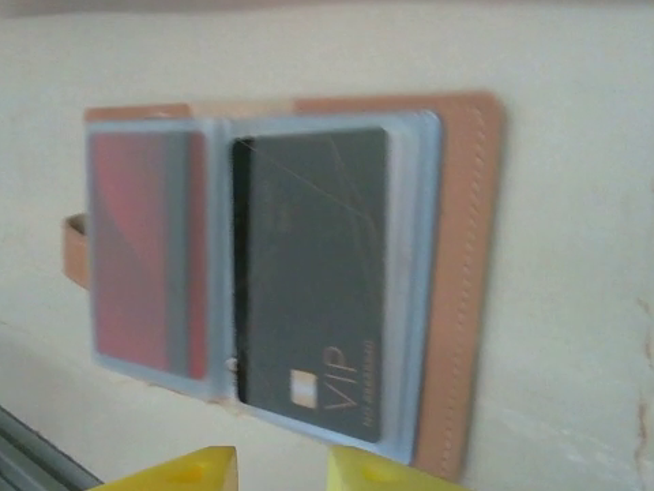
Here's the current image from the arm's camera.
Question: From the camera's view, which way should the red credit card at (145, 254) be slid if it is meant to get closer to the dark credit card at (312, 274) sideways: right or left?
1: right
2: left
Answer: 1: right

Question: So that the arms' paths don't cross, which object should the left-hand arm in the image handle, the dark credit card at (312, 274) or the red credit card at (145, 254)?
1: the dark credit card
2: the red credit card
Answer: 2: the red credit card

